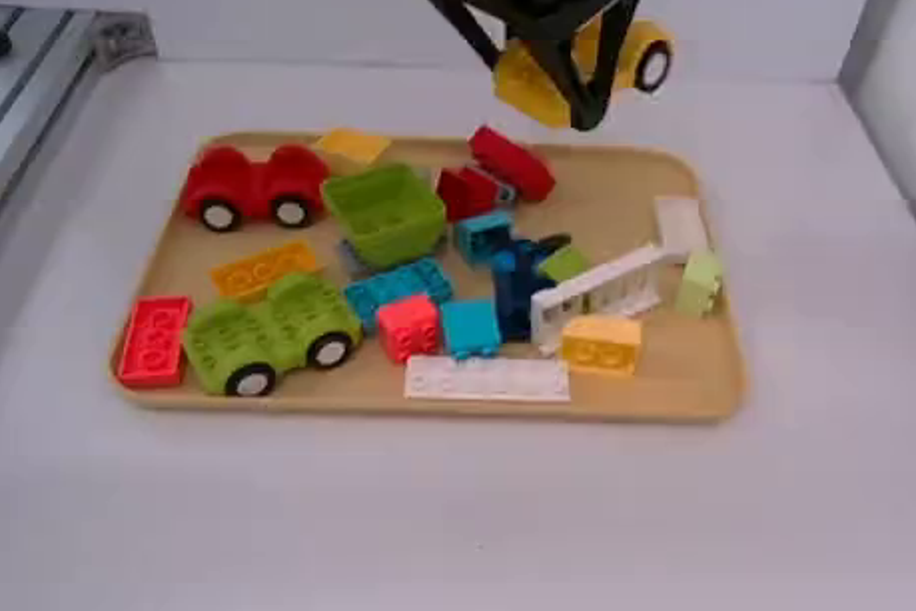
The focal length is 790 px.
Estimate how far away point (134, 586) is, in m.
0.380
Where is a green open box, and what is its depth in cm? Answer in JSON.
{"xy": [386, 216], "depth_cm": 52.7}
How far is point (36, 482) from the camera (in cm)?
41.1
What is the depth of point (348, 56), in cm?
69.8
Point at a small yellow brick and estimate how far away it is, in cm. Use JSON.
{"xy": [601, 344], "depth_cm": 47.0}
